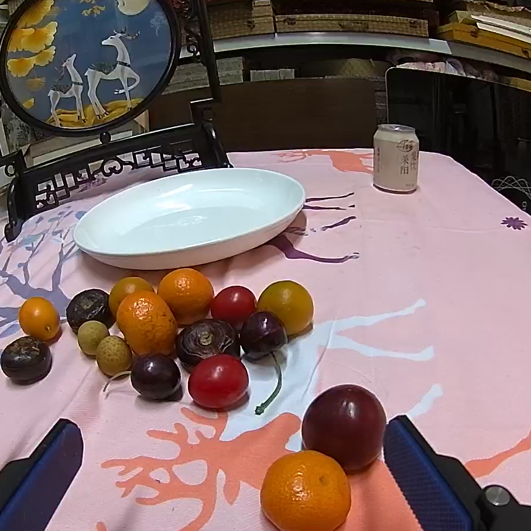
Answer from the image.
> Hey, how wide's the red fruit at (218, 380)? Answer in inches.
about 1.3 inches
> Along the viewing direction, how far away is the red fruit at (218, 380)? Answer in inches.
about 7.4 inches
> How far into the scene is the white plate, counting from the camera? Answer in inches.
about 16.6 inches
